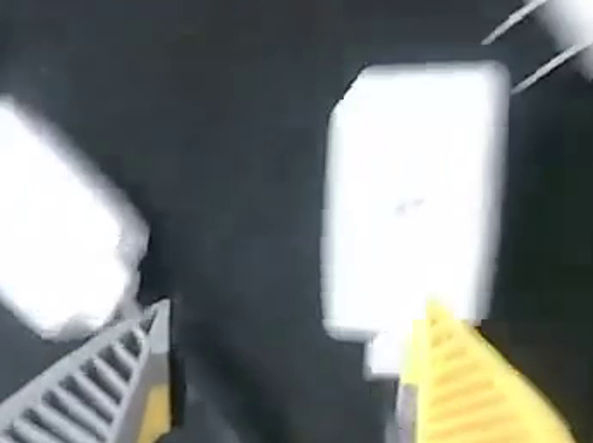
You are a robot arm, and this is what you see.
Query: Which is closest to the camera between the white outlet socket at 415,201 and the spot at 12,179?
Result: the white outlet socket at 415,201
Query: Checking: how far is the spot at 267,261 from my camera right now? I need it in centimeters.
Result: 17.9 cm
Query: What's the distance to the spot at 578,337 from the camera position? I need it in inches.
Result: 6.4 in
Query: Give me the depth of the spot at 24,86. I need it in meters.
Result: 0.200 m
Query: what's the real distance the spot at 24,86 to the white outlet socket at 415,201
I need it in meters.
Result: 0.110 m
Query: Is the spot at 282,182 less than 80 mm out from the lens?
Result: no
